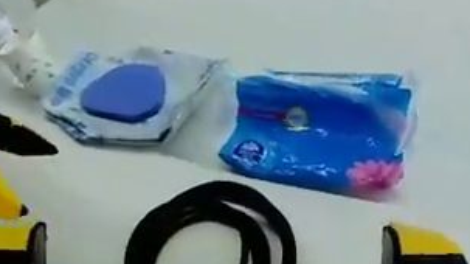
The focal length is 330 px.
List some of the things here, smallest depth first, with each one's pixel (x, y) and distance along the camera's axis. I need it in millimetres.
- blue wipes package: [346, 134]; 211 mm
- white blue plastic package: [186, 75]; 320 mm
- blue oval pad: [129, 93]; 326 mm

